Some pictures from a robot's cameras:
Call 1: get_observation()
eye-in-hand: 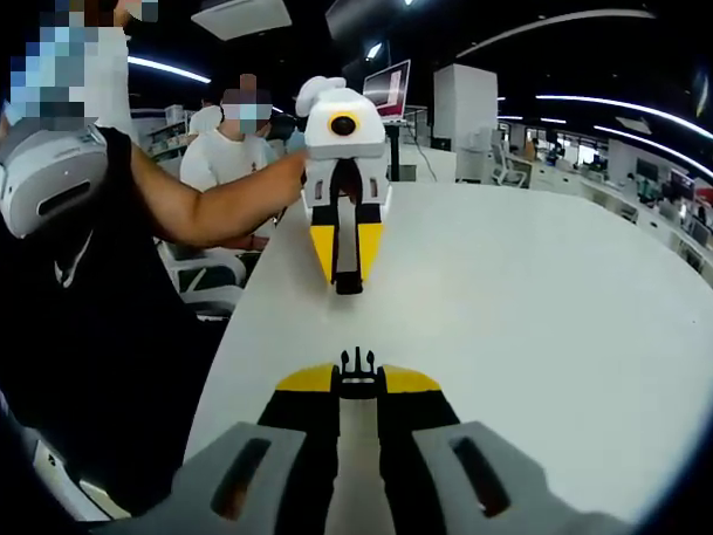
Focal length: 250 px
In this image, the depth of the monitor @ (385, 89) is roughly 29.8 inches.
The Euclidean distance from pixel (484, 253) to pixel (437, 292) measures 4.3 inches.
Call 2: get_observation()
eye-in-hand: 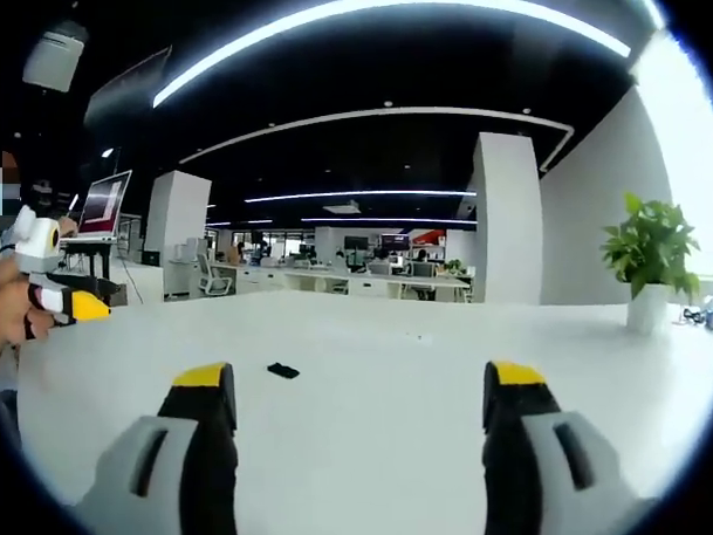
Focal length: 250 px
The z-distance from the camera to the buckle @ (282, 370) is 11.8 inches.
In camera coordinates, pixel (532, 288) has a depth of 79.1 inches.
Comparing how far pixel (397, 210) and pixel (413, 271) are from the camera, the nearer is pixel (413, 271).
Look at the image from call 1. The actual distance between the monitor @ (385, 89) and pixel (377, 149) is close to 31.3 inches.
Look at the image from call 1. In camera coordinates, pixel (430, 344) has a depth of 6.2 inches.
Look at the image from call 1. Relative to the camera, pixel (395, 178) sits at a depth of 39.8 inches.
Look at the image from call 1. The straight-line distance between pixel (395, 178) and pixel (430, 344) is 38.1 inches.
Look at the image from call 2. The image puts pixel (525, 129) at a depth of 79.2 inches.
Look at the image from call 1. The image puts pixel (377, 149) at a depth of 8.4 inches.
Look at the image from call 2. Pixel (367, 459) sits 5.7 inches from the camera.
